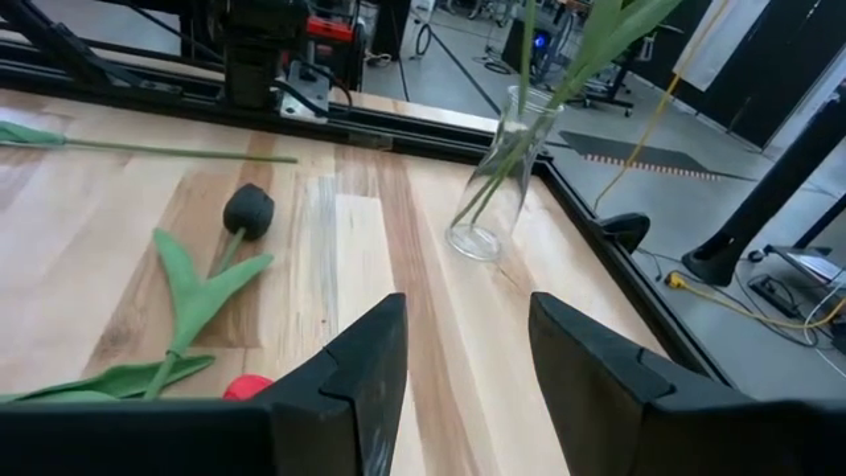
the black tulip located at x=247, y=209 offset from gripper (L/R): Left: 145 mm
remaining TCP advance to the black tulip located at x=247, y=209: 206 mm
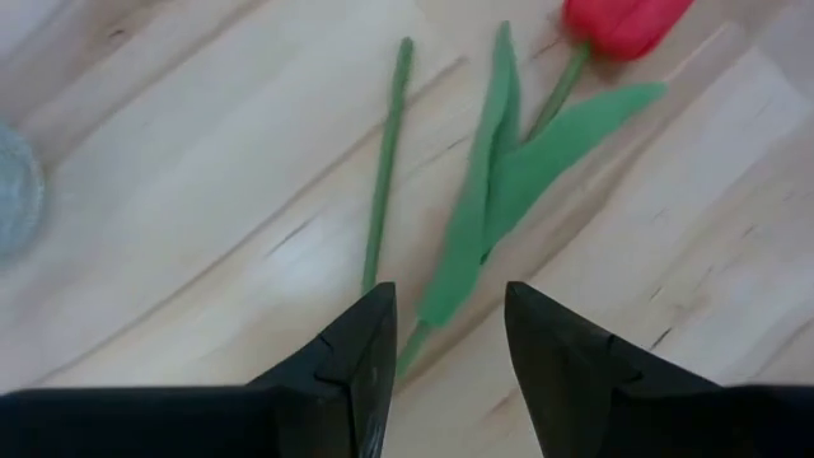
the red tulip located at x=623, y=24 offset from gripper (L/R): Right: 56 mm
remaining TCP advance to the red tulip located at x=623, y=24: 48 mm
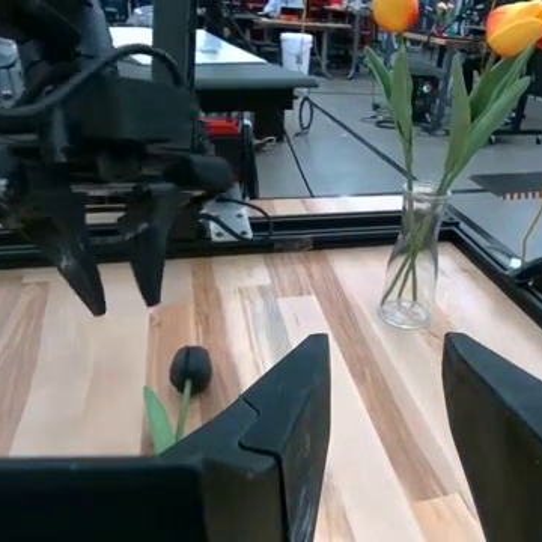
the black tulip located at x=191, y=366 offset from gripper (L/R): Left: 133 mm
remaining TCP advance to the black tulip located at x=191, y=366: 248 mm
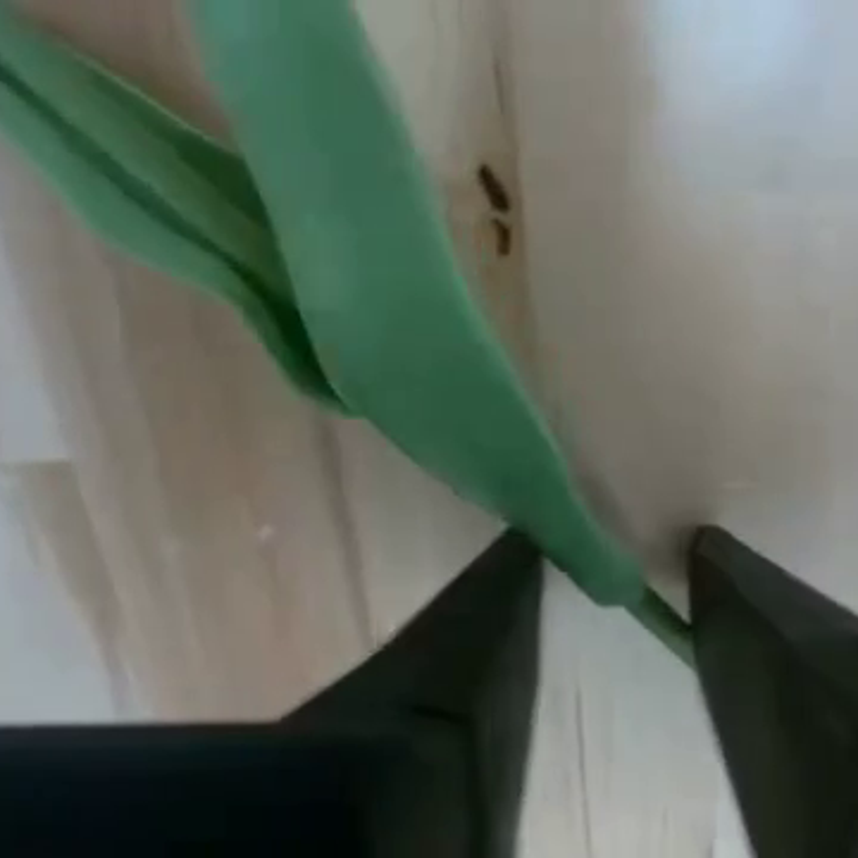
the broad leaf located at x=363, y=284 offset from gripper (L/R): Left: 30 mm
